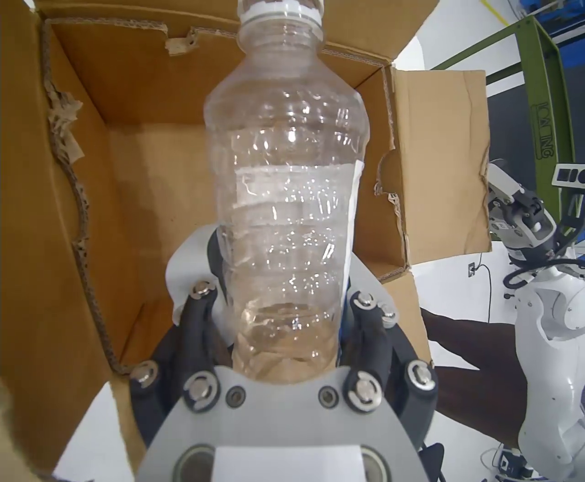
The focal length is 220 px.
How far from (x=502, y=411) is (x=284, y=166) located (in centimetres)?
96.0

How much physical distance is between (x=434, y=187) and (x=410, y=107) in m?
0.099

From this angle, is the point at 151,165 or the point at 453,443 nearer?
the point at 151,165

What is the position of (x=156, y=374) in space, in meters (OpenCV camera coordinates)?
(-0.042, 0.042, 0.068)

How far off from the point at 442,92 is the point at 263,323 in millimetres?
334

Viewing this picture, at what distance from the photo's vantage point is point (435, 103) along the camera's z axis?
0.814ft

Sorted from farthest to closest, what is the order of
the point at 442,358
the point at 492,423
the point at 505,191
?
the point at 442,358
the point at 492,423
the point at 505,191

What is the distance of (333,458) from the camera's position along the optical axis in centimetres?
5.6

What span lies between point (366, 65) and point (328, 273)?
0.868 feet

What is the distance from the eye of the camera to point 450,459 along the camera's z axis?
1.716 meters

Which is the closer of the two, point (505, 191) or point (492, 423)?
point (505, 191)

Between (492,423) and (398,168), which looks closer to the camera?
(398,168)

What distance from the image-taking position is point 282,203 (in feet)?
0.248

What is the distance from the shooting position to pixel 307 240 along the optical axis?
0.079 m

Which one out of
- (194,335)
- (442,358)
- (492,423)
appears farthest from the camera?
(442,358)

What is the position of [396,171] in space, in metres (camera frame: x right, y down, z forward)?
(0.133, -0.084, 0.254)

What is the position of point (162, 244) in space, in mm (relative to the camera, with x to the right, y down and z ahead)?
(-164, 1, 289)

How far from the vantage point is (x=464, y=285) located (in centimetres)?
170.8

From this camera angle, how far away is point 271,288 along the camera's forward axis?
3.23 inches

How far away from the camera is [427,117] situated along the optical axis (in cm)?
24.9

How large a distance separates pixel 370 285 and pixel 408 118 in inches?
9.67

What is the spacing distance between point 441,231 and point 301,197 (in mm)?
277

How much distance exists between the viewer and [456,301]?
65.10 inches
